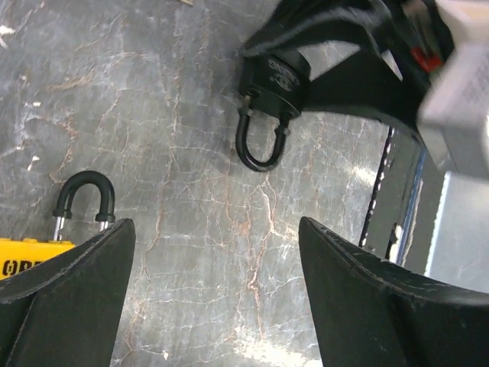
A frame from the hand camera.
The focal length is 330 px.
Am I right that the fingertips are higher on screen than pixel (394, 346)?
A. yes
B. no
A.
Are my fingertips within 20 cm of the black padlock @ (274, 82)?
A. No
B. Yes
B.
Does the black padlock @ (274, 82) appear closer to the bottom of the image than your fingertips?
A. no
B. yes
A.
